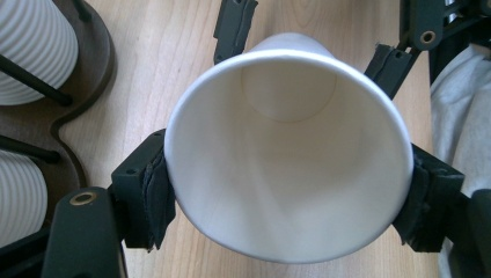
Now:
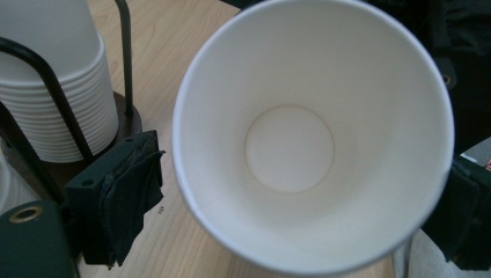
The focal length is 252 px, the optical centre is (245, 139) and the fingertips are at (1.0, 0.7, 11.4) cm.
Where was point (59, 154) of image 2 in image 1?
[12, 96]
